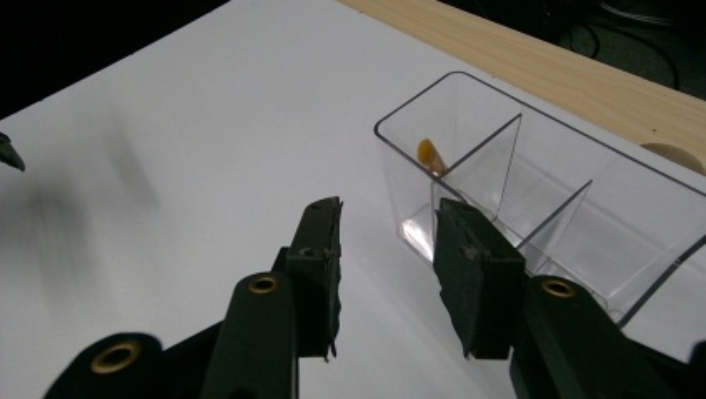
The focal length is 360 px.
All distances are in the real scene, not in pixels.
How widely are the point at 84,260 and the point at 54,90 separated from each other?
0.399 metres

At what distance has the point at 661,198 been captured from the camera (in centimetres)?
14.2

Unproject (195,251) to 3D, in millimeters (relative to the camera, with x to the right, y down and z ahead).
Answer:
(-124, 42, 285)

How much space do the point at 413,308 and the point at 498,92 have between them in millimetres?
134

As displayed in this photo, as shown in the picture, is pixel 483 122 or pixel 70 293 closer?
pixel 483 122

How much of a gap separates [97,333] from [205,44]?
1.232 ft

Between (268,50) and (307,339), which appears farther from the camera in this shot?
(268,50)

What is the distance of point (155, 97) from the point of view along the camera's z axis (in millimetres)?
429

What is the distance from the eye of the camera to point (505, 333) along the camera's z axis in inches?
2.88

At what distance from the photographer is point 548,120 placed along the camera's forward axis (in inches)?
6.44

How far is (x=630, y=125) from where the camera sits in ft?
0.981

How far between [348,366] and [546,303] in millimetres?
174

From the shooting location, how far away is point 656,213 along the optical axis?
0.147 m

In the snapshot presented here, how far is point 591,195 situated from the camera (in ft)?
0.553

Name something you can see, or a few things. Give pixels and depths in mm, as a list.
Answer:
- organizer [583,192]: 165 mm

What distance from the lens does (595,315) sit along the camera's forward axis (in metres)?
0.060

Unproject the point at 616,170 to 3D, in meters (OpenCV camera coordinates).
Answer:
(0.111, -0.012, 0.151)

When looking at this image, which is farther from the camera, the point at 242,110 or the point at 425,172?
the point at 242,110
